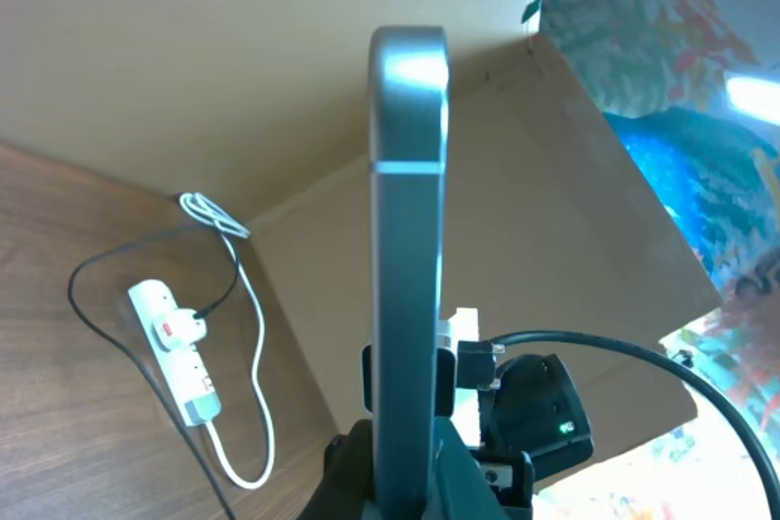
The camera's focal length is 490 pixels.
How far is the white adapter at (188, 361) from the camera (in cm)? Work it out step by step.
Real span ~ 20.0 cm
Edge pixels: (153, 280), (213, 416)
Span in the image = sqrt((213 - 153)**2 + (416 - 280)**2) = 149 px
Depth = focal length * real span / span in the image = 490 * 20.0 / 149 = 65.8 cm
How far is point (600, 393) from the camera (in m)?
0.909
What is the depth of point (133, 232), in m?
0.716
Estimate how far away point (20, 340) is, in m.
0.469
